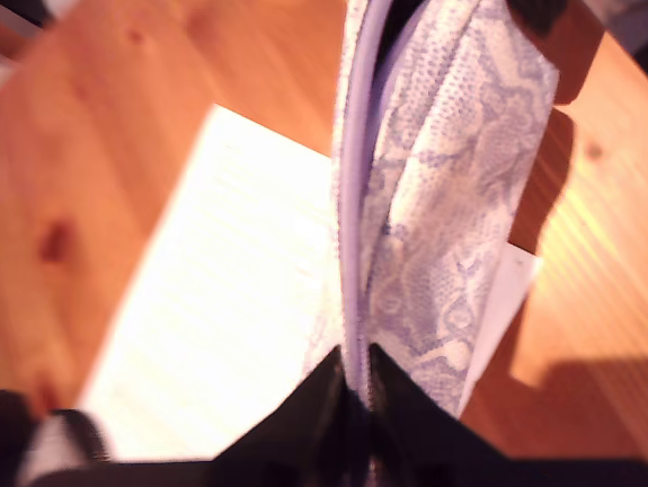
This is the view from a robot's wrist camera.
Tell me how far into the scene the spot at (493, 389) sits, measured from the camera.
0.230 meters.
So how far away from us is the spot at (145, 153) in this picture?
0.338 meters.
ok so the spot at (614, 432) and the spot at (61, 387), which one is further away from the camera in this shot
The spot at (61, 387).
Range to the spot at (508, 440)?
0.226 meters.
Which object, the spot at (331, 427) or the spot at (18, 28), has more distance to the camera?
The spot at (18, 28).
How far is the spot at (18, 28) to the spot at (493, 389)?
0.502 meters.
Next, the distance between the spot at (508, 440) and the spot at (61, 387).
0.290 meters.
